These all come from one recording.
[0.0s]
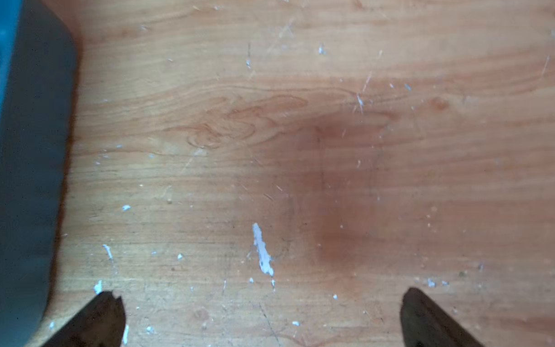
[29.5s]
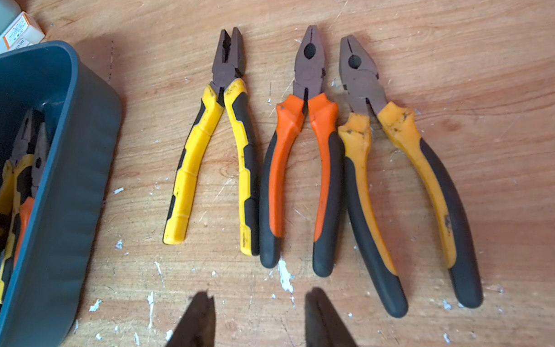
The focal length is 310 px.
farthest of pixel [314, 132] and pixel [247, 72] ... Pixel [247, 72]
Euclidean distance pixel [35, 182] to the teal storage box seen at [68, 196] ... 7.6 centimetres
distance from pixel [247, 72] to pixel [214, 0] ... 9.7 centimetres
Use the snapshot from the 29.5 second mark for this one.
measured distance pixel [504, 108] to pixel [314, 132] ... 11.6 centimetres
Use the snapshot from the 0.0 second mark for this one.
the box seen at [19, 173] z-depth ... 16.1 centimetres
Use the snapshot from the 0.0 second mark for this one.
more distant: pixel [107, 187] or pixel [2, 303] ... Pixel [107, 187]
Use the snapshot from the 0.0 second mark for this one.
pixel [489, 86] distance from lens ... 19.2 centimetres
